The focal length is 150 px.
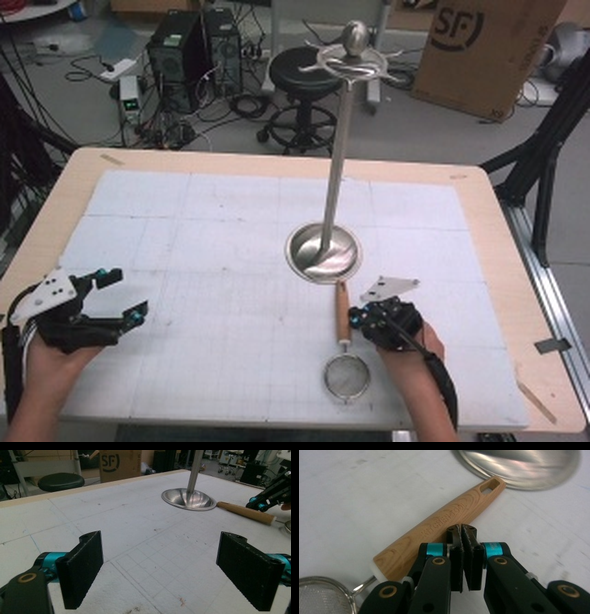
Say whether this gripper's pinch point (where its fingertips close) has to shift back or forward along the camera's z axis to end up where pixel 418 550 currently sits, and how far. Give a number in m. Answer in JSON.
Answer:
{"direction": "back", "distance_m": 0.027}

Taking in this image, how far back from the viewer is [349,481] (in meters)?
0.131

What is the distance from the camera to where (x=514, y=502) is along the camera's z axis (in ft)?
0.429

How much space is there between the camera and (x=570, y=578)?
0.106m

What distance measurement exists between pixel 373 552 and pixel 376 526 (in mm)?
20

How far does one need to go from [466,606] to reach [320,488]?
15.0 cm

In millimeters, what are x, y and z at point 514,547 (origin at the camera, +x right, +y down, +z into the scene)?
(54, 12, 113)

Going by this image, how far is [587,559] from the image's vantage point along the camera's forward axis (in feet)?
0.369

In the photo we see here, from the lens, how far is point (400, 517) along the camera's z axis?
119 millimetres

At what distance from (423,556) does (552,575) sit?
9.5 centimetres

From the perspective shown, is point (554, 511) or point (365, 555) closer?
point (365, 555)

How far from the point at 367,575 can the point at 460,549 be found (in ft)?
0.222

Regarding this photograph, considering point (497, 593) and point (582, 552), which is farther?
point (582, 552)

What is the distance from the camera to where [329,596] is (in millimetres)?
93

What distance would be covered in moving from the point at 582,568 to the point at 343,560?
172mm

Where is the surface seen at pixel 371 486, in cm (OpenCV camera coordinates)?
(-6.4, -4.0, 13.0)

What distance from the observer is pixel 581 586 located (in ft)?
0.341

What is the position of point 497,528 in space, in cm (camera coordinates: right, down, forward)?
(4.3, -0.3, 11.9)

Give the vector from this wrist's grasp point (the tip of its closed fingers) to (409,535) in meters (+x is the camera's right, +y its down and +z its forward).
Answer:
(-0.030, -0.004, -0.024)

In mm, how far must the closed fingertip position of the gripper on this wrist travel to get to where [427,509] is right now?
35

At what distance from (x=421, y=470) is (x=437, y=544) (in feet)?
0.296

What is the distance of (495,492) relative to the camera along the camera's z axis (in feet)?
0.422

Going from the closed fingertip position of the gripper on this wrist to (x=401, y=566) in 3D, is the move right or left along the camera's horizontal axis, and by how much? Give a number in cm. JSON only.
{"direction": "left", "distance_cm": 3.2}

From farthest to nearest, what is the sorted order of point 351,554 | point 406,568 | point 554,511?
1. point 554,511
2. point 351,554
3. point 406,568

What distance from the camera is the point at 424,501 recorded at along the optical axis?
4.97 inches

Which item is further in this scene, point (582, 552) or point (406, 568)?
point (582, 552)

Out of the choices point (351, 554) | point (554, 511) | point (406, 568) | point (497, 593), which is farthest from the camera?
point (554, 511)
